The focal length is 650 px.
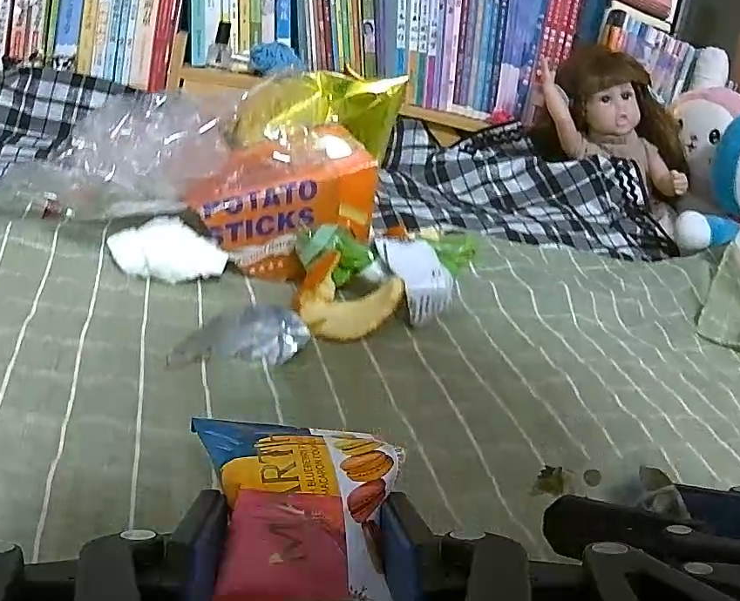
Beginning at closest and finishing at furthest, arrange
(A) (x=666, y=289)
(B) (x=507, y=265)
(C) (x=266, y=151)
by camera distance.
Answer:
(C) (x=266, y=151) → (B) (x=507, y=265) → (A) (x=666, y=289)

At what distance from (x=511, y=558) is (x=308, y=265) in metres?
0.286

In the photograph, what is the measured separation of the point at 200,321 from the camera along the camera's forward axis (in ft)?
1.082

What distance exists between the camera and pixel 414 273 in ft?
1.198

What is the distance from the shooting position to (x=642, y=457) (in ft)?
1.027

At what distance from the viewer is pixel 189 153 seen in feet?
1.061

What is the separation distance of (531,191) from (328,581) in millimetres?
664

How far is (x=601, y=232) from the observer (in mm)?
679

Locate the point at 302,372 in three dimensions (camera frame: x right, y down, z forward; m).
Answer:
(-0.032, 0.034, 0.308)

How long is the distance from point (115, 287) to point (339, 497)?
0.240m

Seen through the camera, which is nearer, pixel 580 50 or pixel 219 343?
pixel 219 343

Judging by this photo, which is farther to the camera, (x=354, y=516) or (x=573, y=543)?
(x=573, y=543)

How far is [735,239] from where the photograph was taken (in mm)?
587

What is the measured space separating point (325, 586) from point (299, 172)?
278 mm

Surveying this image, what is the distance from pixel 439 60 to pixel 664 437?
0.562 meters

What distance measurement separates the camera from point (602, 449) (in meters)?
0.310

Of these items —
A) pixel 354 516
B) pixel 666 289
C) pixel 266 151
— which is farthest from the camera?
pixel 666 289

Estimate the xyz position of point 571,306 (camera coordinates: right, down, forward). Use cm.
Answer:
(15.1, 0.3, 47.1)

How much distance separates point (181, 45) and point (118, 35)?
0.248 feet

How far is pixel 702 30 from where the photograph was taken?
2.891 ft

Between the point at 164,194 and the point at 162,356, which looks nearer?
the point at 162,356

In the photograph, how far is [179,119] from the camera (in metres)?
0.310

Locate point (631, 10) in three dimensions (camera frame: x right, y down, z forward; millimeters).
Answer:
(353, -387, 756)
